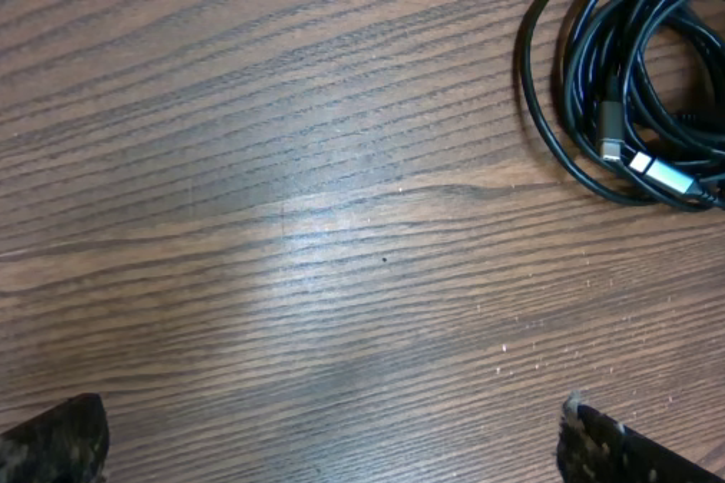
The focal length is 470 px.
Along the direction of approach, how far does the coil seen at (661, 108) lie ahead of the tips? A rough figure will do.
That'd be 143 mm.
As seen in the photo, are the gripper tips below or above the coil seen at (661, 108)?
The gripper tips appear below the coil seen at (661, 108) in the photo.
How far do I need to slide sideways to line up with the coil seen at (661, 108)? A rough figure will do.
Close to 143 mm right.
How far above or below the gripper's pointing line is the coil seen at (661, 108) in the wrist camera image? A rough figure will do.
Nudge it 42 mm up.
